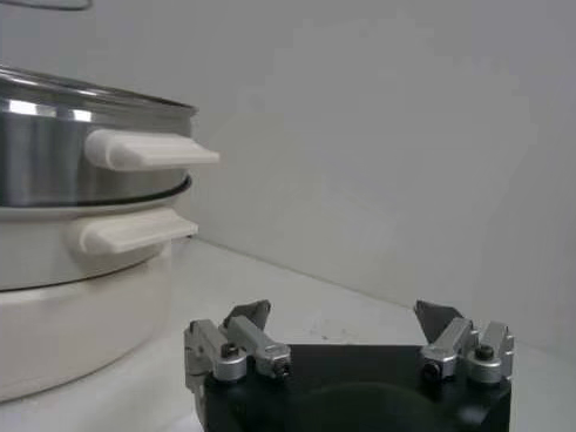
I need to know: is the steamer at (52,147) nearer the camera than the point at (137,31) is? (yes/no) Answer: yes
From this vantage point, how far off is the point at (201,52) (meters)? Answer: 0.62 meters
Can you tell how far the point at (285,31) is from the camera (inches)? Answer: 22 inches
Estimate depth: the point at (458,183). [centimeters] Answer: 49 centimeters
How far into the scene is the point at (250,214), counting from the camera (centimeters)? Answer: 63 centimeters
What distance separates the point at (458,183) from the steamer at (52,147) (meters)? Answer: 0.45 meters
